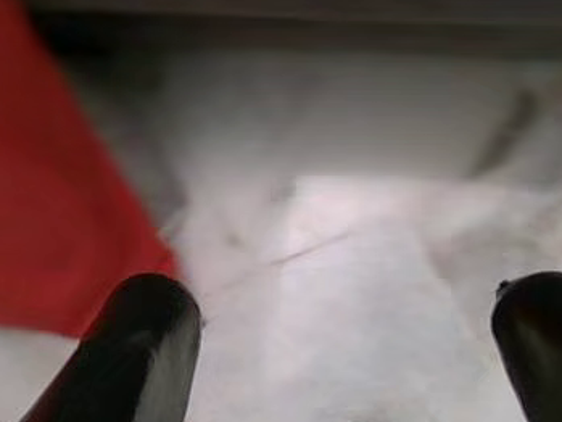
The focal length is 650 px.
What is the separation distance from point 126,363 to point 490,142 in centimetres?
62.4

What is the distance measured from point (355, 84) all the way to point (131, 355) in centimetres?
66.7

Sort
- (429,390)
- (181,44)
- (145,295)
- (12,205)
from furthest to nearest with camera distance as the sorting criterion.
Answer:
(181,44), (429,390), (12,205), (145,295)

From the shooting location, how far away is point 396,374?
618 mm

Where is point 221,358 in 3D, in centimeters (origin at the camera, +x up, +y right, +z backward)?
(-15.0, -6.1, -65.1)

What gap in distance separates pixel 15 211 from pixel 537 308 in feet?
1.33

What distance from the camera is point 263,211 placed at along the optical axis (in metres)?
0.69

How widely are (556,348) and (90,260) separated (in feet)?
1.62

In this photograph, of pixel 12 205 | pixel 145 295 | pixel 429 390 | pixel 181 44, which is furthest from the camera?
pixel 181 44

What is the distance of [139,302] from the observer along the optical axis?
0.285 ft

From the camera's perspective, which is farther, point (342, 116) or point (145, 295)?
point (342, 116)

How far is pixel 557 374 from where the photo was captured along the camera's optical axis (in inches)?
3.41

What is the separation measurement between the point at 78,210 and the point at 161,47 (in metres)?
0.38

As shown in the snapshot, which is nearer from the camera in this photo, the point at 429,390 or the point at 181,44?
the point at 429,390

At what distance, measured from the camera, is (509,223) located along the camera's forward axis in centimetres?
62.7

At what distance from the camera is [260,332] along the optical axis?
648mm

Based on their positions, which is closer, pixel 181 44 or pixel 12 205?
pixel 12 205

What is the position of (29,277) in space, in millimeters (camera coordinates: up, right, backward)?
(-53, -199, -501)

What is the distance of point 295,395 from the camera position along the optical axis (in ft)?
2.07

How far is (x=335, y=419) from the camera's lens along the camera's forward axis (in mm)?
621

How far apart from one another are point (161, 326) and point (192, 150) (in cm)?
67.2

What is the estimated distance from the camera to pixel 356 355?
2.058 ft

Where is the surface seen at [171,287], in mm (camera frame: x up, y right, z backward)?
(-11, -16, -95)
